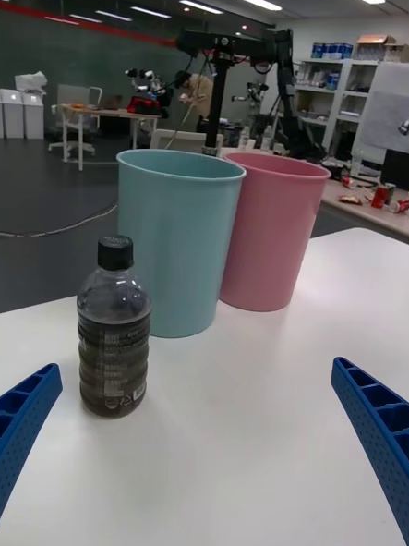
Is the bottle at (x=114, y=341) more than 0.7 m from where the picture was taken? (yes/no)
no
I'd like the distance from the camera to the blue bin at (x=174, y=240). (in metres) Roughly is fine. Leave out the unit.
0.4
From this vantage point, how far off is the surface at (x=112, y=215) in metres? Roughly is fine. Leave out the unit.
3.3
what depth is the surface at (x=6, y=37) at
(in metres) Roughly is fine. Leave out the unit.
5.5
Give the depth of the surface at (x=144, y=399) relative to the camera. (in metres) Roughly is fine. Leave out the unit.
0.4
Is the surface at (x=67, y=413) farther from the camera than the surface at (x=353, y=91), or is it the other way around?
surface at (x=353, y=91)
